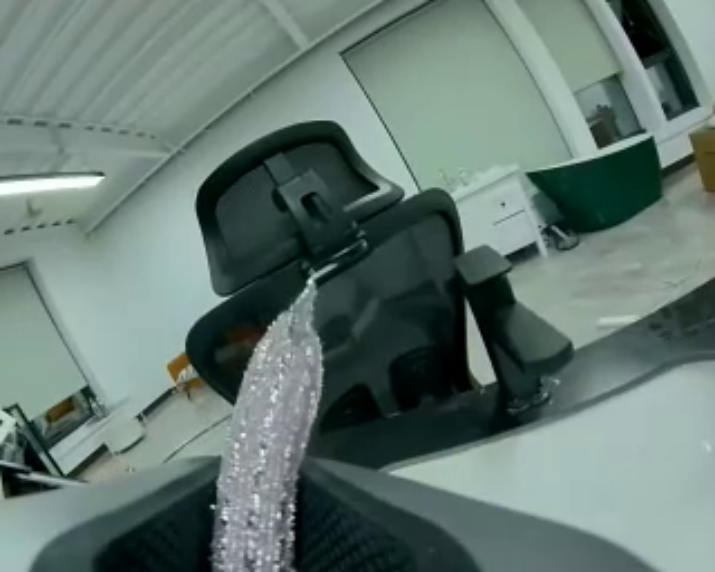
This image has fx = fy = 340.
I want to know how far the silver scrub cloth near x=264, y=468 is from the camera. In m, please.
0.08

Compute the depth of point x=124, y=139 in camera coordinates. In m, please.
2.62

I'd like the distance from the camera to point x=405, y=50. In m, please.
2.98

